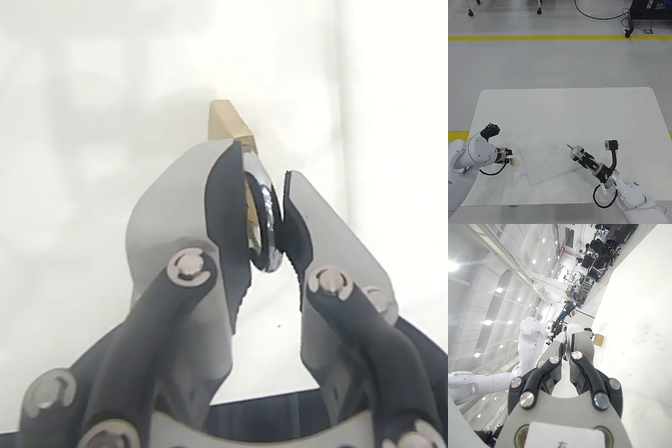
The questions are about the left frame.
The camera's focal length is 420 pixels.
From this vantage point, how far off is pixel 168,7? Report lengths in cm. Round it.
13 centimeters

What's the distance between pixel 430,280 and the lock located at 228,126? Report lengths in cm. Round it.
17 centimeters

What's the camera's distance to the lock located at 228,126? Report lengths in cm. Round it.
14 centimeters

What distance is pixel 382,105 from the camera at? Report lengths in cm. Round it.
17 centimeters

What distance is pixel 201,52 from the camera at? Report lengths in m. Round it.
0.14 meters

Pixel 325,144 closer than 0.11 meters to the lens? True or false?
False

